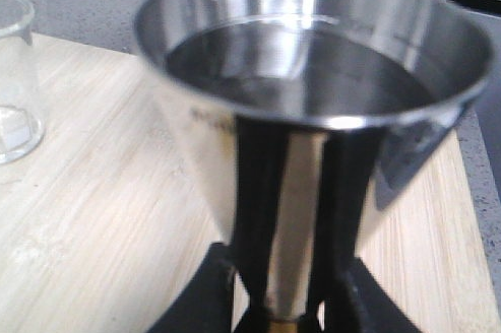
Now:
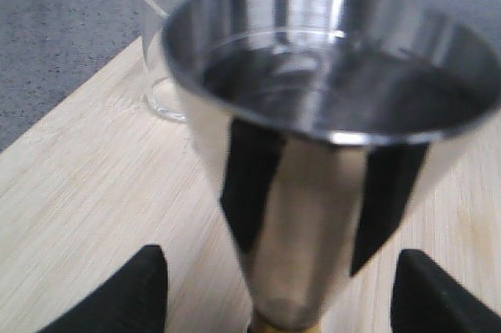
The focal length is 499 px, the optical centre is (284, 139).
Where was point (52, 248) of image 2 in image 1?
out of view
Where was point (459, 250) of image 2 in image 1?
hidden
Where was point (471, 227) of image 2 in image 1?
hidden
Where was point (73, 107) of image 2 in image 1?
out of view
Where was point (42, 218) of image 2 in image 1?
out of view
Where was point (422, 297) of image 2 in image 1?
on the gripper
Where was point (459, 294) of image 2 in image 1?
on the gripper
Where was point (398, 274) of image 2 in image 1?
on the gripper
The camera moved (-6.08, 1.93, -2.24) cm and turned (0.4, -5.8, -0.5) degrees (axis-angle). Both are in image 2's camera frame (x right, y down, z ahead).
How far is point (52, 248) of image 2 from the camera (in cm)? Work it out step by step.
Same point in image 1: out of view, so can't triangulate
Estimated depth ≈ 18.2 cm
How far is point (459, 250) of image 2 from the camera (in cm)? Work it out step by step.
Same point in image 1: hidden, so can't triangulate
Estimated depth ≈ 21.0 cm
